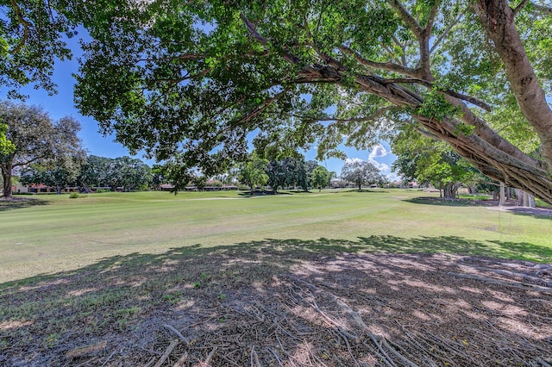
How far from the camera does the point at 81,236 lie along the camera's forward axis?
10.9 m

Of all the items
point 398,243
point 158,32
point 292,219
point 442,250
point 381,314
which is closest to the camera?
point 381,314

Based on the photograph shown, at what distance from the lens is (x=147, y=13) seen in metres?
6.00

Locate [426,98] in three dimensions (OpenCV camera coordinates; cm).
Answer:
(348, -196, 533)

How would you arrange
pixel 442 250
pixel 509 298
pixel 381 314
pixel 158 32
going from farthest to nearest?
pixel 442 250
pixel 158 32
pixel 509 298
pixel 381 314

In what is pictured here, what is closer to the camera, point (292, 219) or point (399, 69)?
point (399, 69)

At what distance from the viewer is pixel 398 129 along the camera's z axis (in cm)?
1349

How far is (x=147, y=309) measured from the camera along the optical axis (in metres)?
3.26

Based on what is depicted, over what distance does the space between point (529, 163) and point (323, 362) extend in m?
6.79

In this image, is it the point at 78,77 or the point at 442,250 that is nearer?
the point at 78,77

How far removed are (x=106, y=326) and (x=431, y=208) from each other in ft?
93.8

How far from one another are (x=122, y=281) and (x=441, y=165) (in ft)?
40.0

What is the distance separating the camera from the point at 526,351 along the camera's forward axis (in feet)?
8.11

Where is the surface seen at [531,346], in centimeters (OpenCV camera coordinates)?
(284, 181, 256)

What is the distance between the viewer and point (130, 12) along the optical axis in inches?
225

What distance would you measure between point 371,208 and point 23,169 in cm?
5225

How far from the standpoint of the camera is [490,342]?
8.50 feet

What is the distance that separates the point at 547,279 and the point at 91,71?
11185 mm

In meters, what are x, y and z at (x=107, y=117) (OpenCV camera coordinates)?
(-4.72, -1.85, 6.46)

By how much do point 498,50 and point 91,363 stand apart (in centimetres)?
707

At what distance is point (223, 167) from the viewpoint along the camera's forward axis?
9.06m

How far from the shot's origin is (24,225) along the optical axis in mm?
13922

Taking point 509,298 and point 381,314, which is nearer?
point 381,314
